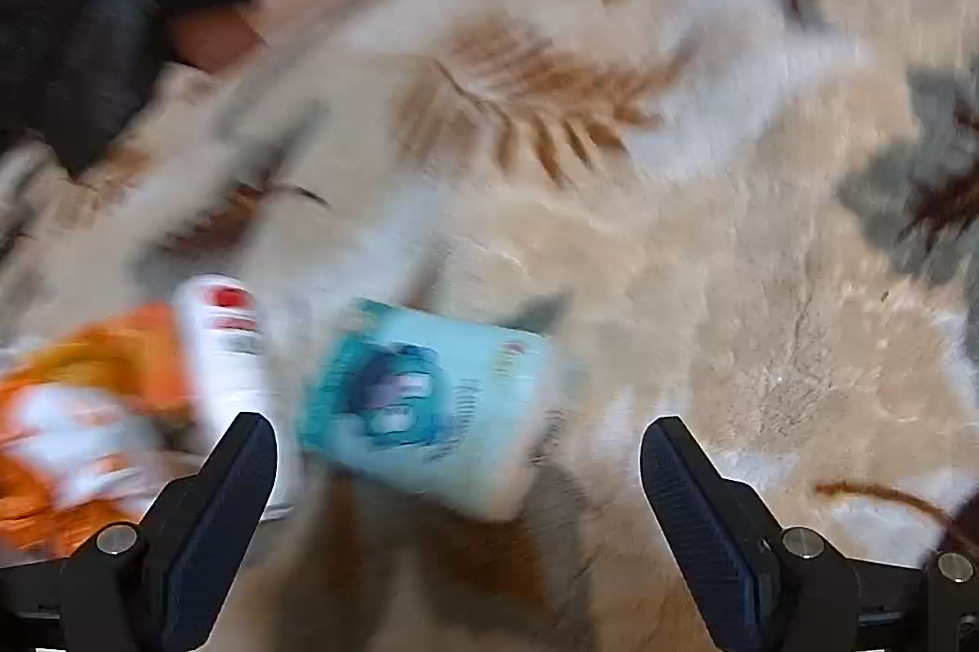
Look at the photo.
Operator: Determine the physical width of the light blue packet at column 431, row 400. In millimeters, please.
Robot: Around 52 millimeters, I'd say.
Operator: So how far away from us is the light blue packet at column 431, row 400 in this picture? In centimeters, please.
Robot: Somewhere near 15.8 centimeters.
